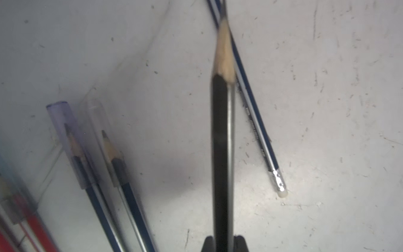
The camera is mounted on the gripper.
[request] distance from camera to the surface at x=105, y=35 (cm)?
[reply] Roughly 12.3 cm from the viewpoint.
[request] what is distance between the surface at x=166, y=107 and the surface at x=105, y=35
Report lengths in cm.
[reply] Somewhere around 4.9 cm.
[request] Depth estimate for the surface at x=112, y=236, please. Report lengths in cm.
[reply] About 13.2 cm from the camera.
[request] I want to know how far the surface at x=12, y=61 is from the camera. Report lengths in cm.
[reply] I'd estimate 12.4 cm.
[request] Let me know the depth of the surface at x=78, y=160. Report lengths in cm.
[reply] Close to 12.6 cm.
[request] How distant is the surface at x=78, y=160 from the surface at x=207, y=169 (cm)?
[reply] ~7.5 cm
